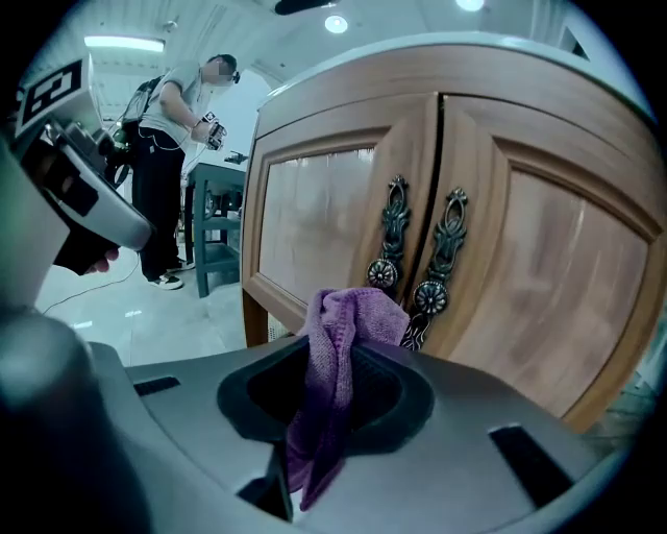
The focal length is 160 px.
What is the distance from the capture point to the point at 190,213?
1.035 m

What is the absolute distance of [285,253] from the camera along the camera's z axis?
0.209 metres

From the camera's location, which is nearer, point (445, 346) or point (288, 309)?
point (445, 346)

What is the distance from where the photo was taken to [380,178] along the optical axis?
4.56 inches

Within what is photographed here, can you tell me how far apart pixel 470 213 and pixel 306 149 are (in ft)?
0.577

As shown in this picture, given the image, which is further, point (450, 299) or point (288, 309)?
point (288, 309)

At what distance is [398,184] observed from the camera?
10.5 cm

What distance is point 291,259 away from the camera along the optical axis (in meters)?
0.202

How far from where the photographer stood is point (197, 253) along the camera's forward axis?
0.712 meters

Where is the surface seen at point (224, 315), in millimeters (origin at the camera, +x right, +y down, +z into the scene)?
(-548, 271, 693)

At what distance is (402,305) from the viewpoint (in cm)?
11.5

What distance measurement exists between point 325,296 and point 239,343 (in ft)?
2.183

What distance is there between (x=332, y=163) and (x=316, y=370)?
177mm

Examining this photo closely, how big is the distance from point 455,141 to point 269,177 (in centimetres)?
23.4

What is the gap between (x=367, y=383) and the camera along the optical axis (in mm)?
69

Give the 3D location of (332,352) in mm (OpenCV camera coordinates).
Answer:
(1, 51, 82)

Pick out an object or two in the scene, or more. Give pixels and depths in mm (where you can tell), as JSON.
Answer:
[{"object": "wooden cabinet doors", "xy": [312, 224], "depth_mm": 174}, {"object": "person", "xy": [172, 158]}, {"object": "purple cloth", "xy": [350, 323], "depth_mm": 96}]

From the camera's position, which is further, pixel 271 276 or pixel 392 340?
pixel 271 276
